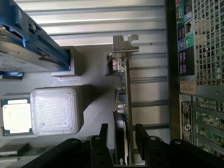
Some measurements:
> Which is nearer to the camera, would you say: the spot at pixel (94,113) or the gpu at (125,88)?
the gpu at (125,88)
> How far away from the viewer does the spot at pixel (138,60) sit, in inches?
9 in
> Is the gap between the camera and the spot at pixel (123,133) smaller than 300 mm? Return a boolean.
true
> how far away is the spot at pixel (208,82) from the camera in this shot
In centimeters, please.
15 cm
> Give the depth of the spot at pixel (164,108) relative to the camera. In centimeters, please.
23 cm
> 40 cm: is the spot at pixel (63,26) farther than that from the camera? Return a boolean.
false
